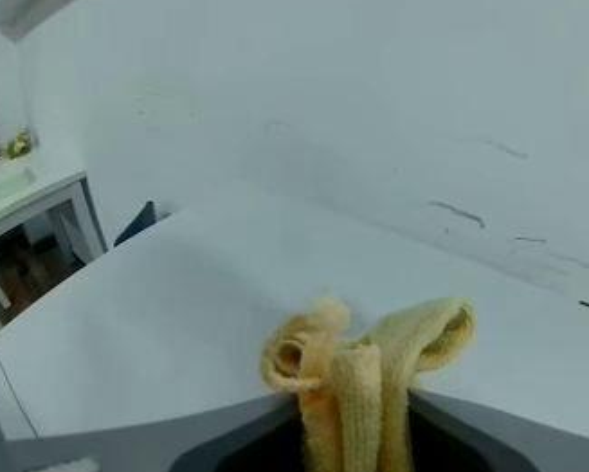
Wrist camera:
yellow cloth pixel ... 357,438
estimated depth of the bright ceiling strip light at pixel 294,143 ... No bright ceiling strip light in view.
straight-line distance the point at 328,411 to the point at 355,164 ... 337 mm.
